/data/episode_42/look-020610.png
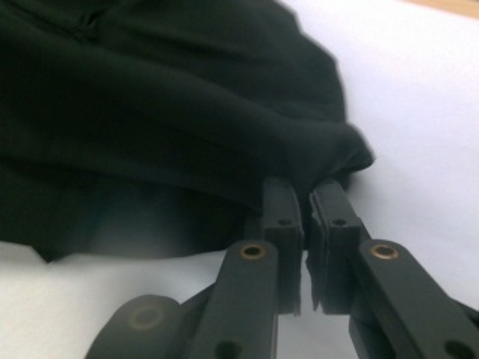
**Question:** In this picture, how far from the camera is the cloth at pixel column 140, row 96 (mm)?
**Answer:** 150

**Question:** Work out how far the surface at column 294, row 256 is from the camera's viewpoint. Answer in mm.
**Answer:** 77

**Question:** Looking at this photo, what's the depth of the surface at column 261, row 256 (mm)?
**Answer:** 68

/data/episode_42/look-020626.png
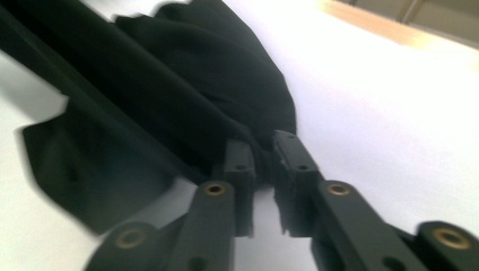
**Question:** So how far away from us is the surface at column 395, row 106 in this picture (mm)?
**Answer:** 234

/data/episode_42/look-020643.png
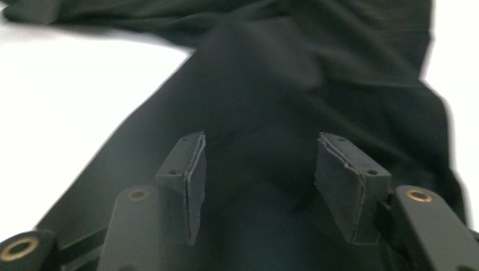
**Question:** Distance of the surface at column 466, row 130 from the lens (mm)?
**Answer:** 167

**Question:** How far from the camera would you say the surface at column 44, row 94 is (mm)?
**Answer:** 178

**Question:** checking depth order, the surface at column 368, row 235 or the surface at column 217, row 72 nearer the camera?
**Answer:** surface at column 368, row 235

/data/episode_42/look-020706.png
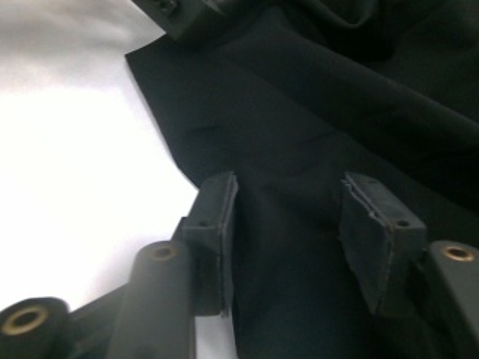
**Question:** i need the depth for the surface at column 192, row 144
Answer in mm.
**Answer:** 123

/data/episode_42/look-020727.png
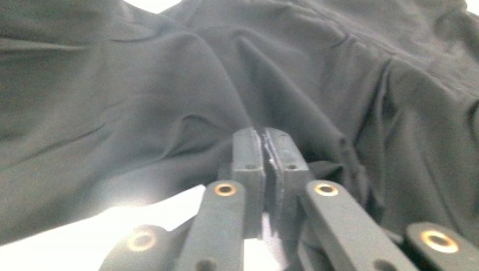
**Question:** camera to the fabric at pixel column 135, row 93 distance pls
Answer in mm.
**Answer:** 150

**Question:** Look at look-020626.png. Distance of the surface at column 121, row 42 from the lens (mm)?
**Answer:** 117

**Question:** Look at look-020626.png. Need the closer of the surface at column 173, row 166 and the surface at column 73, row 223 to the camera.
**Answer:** surface at column 173, row 166

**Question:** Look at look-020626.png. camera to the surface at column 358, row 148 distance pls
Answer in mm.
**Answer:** 203

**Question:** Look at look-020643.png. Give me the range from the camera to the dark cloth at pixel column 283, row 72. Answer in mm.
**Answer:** 165

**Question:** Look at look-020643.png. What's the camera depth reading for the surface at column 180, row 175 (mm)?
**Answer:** 72

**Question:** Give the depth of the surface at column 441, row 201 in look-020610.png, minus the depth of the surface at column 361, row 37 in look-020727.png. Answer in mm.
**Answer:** -29

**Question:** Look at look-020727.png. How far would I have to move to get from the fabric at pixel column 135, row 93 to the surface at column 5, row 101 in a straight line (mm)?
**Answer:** 67

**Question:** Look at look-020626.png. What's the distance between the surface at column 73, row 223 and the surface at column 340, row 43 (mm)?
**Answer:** 319

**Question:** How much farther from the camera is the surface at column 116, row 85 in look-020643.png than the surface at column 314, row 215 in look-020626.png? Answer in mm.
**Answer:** 108

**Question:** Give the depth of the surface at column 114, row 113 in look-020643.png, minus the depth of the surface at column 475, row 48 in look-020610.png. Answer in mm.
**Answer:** -78

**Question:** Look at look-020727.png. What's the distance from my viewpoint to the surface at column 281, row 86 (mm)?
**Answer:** 152

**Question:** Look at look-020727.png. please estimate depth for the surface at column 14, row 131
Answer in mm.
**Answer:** 128

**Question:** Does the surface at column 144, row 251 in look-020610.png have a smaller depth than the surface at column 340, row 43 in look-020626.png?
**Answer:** Yep.

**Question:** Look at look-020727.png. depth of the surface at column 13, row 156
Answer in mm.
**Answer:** 116

